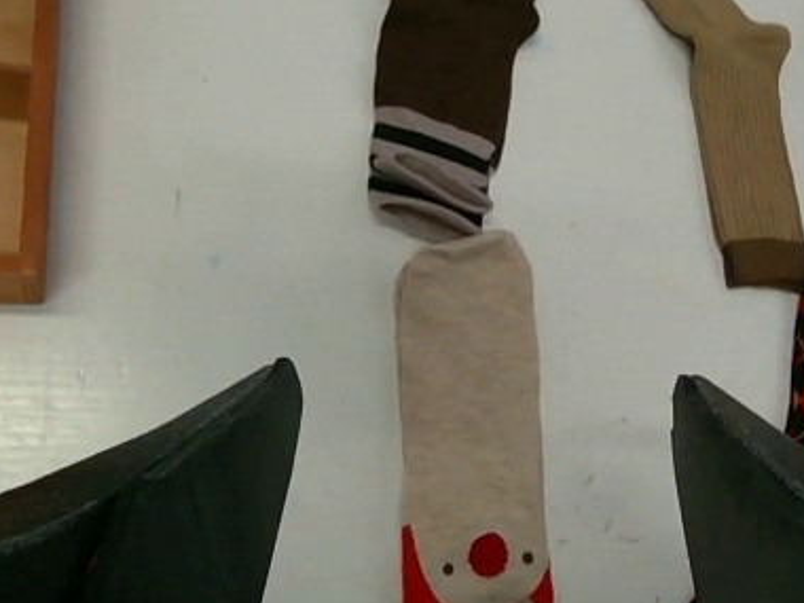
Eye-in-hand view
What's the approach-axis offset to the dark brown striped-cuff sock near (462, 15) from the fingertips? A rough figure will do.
36 centimetres.

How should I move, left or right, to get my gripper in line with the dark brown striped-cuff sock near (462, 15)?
Left.

